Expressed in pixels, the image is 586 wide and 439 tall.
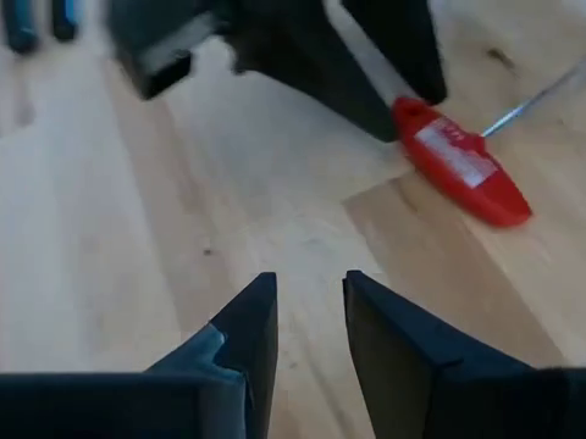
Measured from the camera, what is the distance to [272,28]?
149 millimetres

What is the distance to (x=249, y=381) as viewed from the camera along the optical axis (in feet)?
0.202

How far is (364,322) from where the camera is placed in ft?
0.284

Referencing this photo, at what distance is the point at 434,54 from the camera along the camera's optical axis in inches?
6.85

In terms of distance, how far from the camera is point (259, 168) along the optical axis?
0.638 ft

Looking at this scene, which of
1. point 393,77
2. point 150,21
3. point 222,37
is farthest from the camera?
point 393,77

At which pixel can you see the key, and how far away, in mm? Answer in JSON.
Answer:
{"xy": [462, 161], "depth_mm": 171}

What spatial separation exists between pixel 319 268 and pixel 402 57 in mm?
106

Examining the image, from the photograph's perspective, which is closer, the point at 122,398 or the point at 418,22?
the point at 122,398

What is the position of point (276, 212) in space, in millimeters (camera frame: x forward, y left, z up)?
(183, 8, 3)

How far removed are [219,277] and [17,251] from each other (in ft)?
0.338

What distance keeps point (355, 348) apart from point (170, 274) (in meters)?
0.107

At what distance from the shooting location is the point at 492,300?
15.9 cm

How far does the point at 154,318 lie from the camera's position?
0.545 ft

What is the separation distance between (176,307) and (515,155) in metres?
0.169

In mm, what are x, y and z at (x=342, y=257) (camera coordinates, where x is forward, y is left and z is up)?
(172, -21, -17)

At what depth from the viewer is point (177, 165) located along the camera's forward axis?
199 millimetres
